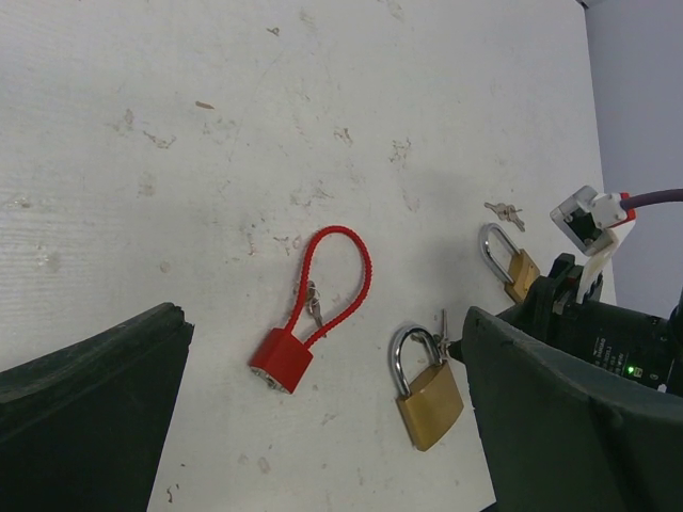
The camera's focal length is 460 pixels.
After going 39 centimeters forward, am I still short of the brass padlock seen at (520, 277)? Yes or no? no
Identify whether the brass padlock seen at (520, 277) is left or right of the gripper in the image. Right, judging by the image.
